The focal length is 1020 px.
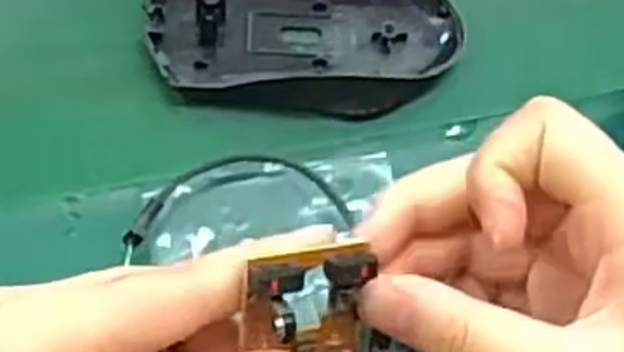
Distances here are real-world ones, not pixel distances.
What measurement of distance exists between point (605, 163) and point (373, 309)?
7.0 cm

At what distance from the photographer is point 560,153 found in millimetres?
268

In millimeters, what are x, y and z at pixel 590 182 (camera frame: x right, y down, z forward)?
(70, 2, 265)

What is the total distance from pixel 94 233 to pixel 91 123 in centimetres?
4.5

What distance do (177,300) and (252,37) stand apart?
0.151m

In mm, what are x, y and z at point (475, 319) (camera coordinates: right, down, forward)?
(41, 36, 264)

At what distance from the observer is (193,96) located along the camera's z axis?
1.208 feet

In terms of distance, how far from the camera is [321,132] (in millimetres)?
363

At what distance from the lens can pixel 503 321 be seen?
0.863 feet

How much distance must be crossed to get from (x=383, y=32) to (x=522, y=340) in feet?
0.508

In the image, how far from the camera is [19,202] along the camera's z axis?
0.335 m

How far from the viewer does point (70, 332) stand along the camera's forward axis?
0.237 m

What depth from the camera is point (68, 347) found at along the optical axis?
236mm

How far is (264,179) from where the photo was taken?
0.339 m

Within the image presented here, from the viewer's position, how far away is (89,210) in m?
0.336

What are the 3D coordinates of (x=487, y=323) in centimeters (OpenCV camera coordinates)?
(4.4, 3.7, 26.3)

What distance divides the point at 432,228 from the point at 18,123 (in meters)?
0.153

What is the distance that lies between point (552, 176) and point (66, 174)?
16.3 centimetres
